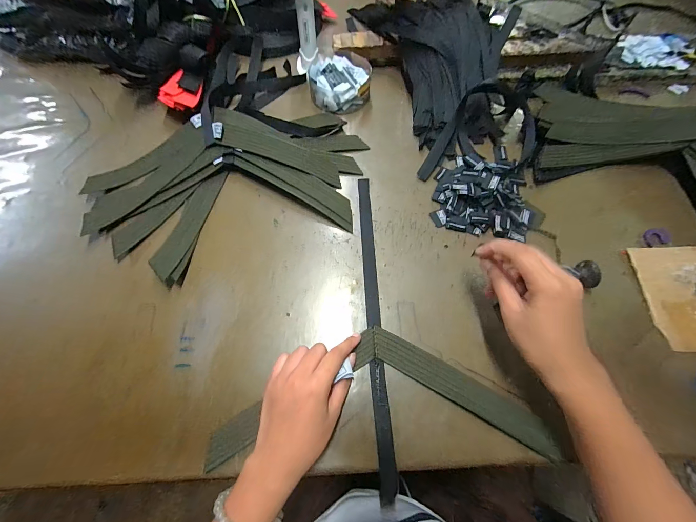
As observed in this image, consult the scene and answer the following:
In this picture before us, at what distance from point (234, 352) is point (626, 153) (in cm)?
60.2

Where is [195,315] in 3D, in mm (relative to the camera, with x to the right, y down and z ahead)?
(-184, 65, 354)

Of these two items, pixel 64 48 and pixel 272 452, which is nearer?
pixel 272 452

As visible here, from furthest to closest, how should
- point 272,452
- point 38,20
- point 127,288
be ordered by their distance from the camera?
point 38,20
point 127,288
point 272,452

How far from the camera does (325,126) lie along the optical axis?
0.46m

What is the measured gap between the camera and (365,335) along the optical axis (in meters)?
0.34

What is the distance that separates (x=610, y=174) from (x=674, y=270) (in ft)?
0.50

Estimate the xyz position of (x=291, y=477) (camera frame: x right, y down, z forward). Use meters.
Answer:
(-0.050, 0.190, 0.260)

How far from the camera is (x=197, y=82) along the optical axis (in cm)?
46.9

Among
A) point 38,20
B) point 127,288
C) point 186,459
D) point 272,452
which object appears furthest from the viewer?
point 38,20

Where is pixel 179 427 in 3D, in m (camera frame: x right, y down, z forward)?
(-0.175, 0.172, 0.306)

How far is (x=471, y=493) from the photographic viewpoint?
38.4 cm

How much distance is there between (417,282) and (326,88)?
0.34 m

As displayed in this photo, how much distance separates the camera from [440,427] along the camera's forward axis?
305mm

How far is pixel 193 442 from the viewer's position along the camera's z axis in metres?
0.30

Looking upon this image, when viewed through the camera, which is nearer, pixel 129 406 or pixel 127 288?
pixel 129 406

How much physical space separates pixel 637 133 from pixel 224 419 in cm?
67.7

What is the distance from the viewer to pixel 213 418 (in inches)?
12.13

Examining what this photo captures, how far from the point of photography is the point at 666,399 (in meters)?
0.33

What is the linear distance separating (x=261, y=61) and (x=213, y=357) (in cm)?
48.2

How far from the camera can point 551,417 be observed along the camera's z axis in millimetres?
299

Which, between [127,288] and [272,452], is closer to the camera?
[272,452]

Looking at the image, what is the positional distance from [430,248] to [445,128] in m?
0.18
